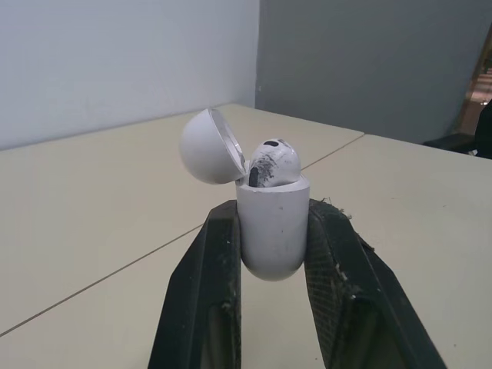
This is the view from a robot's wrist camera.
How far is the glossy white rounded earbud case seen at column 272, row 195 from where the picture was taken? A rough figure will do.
Estimated at 7 centimeters.
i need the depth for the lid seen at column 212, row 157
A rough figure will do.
Roughly 7 centimeters from the viewpoint.
